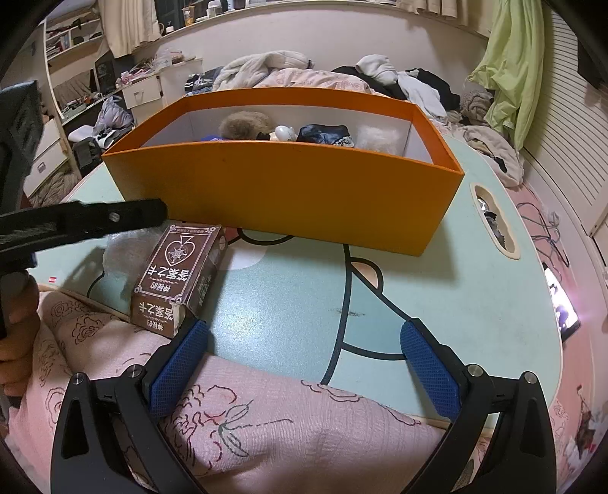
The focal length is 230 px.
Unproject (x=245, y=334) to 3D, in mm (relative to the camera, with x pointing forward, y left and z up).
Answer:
(110, 29, -41)

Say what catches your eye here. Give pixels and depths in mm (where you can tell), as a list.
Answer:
- orange box [288, 190]: 119 mm
- pink flowered blanket [266, 425]
- mint green table [437, 296]: 121 mm
- brown card box [178, 277]: 107 mm
- lit phone [562, 304]

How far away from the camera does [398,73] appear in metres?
0.777

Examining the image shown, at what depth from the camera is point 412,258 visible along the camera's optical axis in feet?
0.456

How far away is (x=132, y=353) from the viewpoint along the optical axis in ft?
0.265

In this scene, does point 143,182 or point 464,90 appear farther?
point 464,90

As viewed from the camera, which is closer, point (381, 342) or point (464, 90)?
point (381, 342)

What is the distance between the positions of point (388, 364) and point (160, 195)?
0.175 metres

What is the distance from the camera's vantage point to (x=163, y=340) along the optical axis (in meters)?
0.095

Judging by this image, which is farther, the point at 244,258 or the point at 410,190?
the point at 244,258

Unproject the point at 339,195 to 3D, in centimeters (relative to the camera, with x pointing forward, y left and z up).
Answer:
(11.5, -1.9, 3.0)

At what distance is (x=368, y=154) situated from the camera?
0.093 meters

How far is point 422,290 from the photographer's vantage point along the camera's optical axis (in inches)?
4.89

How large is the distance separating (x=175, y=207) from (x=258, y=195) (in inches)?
2.72

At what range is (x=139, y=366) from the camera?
6.1 centimetres

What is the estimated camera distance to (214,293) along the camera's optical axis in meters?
0.125

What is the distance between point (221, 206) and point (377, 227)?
0.095 meters

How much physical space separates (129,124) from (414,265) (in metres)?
1.821
